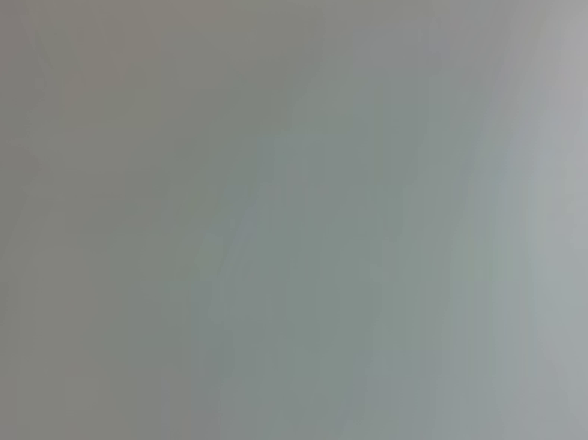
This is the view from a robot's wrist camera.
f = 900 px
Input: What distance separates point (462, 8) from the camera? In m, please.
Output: 0.508 metres
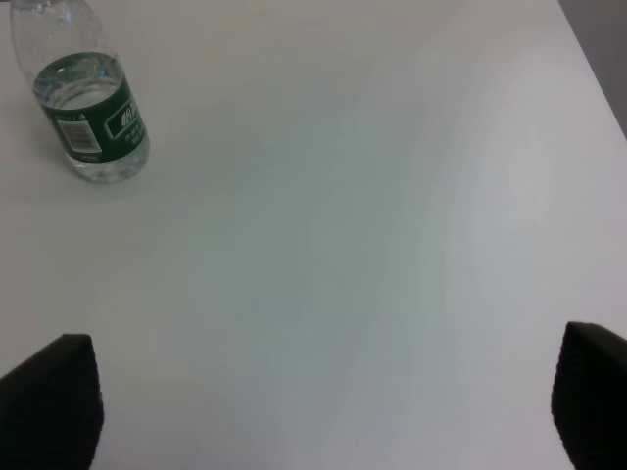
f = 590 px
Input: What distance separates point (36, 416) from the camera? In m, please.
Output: 0.085 metres
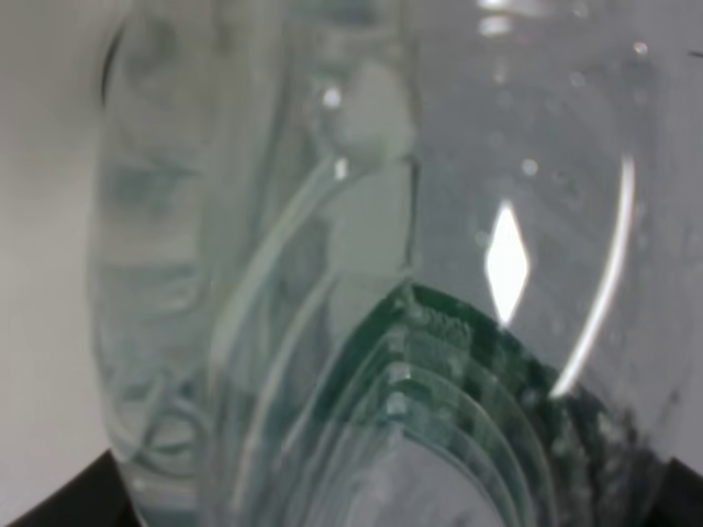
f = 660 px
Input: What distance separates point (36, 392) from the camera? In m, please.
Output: 0.267 metres
